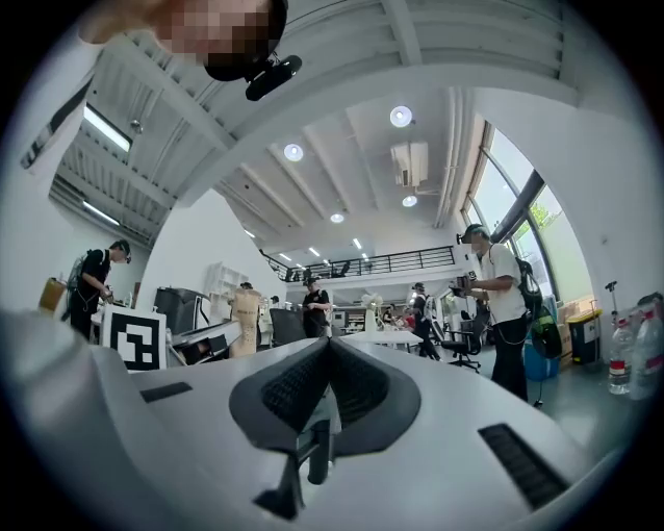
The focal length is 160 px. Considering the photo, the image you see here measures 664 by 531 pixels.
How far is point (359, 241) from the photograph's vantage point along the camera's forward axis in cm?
721.6

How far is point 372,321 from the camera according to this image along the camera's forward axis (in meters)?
1.070

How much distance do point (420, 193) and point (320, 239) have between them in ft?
16.573

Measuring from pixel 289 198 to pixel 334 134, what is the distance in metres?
3.626

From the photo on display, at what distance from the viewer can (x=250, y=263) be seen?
4213 mm

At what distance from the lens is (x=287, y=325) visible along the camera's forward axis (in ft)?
5.421

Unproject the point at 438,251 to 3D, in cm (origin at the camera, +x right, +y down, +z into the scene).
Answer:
(431.7, -55.2, 563.6)

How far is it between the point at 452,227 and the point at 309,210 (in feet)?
21.480

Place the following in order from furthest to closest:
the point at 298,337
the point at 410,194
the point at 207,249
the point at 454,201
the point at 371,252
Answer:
the point at 371,252 > the point at 410,194 > the point at 454,201 > the point at 207,249 > the point at 298,337

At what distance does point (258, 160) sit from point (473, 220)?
799.3cm

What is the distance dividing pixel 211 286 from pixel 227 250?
105.3cm

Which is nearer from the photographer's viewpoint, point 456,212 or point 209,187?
point 209,187

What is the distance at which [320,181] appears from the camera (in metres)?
6.054

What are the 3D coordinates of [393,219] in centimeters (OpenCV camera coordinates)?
(285.1, -212.7, 678.5)

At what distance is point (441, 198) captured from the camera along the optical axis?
4.613 metres

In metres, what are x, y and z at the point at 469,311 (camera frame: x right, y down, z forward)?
(4.521, 1.549, 4.086)

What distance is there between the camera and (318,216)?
26.529ft

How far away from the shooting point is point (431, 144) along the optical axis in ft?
11.909

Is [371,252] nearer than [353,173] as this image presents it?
No

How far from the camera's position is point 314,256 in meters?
8.469

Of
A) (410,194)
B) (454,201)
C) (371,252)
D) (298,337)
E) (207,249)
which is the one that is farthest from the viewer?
(371,252)

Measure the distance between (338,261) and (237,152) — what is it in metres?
6.577
